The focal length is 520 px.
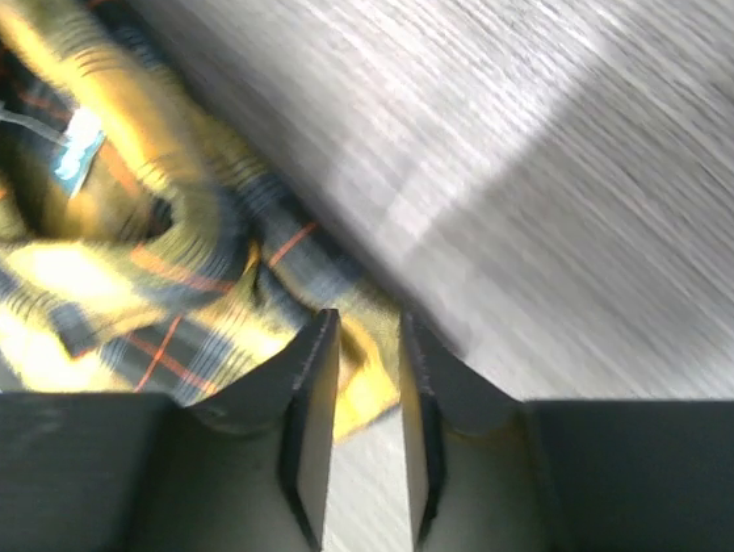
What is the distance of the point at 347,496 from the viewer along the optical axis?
25.3 centimetres

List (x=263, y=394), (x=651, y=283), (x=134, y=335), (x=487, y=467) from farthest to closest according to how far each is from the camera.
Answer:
(x=134, y=335) > (x=651, y=283) > (x=263, y=394) > (x=487, y=467)

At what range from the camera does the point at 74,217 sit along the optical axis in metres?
0.213

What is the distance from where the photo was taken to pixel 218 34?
186 millimetres

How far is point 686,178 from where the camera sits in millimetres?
126

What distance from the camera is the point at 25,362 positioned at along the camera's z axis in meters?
0.282

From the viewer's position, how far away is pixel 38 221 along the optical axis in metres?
0.221

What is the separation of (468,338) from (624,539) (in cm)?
15.0

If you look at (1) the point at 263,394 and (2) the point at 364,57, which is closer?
(1) the point at 263,394

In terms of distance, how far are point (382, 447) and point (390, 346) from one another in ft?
0.200

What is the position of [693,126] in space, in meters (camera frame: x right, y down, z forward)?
(0.079, -0.036, 0.121)

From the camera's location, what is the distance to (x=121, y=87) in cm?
16.2

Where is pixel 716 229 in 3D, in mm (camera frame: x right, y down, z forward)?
(88, -12, 126)

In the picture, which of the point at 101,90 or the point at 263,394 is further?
the point at 101,90

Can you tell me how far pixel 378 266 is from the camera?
0.187m

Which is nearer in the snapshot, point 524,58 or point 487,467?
point 487,467

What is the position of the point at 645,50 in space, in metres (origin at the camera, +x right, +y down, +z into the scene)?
(0.067, -0.054, 0.120)

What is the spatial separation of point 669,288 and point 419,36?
10.0cm

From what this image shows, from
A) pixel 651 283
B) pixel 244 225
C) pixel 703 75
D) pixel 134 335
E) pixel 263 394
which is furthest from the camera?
pixel 134 335

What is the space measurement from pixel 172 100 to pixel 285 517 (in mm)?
139

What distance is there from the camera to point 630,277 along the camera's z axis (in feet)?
0.466

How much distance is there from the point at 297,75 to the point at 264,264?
0.066m

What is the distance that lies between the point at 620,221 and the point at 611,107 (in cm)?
3.0
